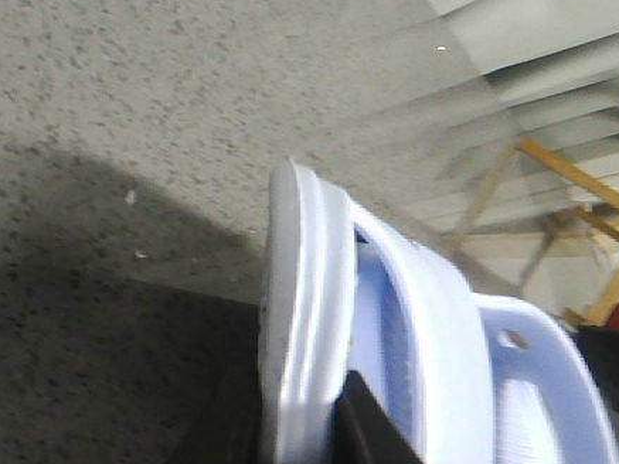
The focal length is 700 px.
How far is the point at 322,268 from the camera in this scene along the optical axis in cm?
10.8

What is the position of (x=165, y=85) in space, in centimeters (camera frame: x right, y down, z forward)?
(-5.3, -5.3, 25.3)

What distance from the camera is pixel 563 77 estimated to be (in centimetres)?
90.4

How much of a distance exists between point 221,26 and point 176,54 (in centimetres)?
4.4

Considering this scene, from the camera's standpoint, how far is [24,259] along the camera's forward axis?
18.0 centimetres

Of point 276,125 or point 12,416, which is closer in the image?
point 12,416

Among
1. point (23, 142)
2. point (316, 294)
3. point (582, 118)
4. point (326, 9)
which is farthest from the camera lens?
point (582, 118)

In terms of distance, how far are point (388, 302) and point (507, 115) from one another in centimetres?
81.4

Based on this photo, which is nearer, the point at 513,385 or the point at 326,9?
the point at 513,385

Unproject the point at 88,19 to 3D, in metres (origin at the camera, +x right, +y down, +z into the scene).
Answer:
(-0.071, -0.069, 0.224)

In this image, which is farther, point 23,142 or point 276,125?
point 276,125

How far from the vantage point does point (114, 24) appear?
0.770 feet

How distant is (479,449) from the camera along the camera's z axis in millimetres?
164

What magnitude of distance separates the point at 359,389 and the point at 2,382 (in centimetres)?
10.2

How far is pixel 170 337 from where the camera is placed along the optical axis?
224mm

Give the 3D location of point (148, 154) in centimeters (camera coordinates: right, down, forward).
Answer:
(-5.5, -2.6, 23.5)

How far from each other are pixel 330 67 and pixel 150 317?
233 millimetres

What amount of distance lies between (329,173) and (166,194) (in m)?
0.142

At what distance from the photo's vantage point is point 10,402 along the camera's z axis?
167mm

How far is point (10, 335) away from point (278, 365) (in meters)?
0.099

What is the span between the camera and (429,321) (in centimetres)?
15.7

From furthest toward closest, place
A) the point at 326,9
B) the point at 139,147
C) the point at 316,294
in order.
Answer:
the point at 326,9 → the point at 139,147 → the point at 316,294

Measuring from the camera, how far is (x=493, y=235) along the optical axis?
0.698 meters
